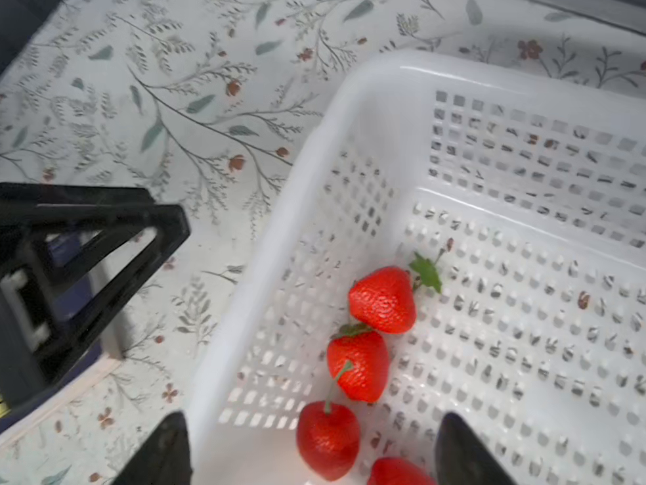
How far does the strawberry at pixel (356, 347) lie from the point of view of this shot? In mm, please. 270 millimetres
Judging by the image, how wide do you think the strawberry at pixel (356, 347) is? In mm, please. 38 millimetres
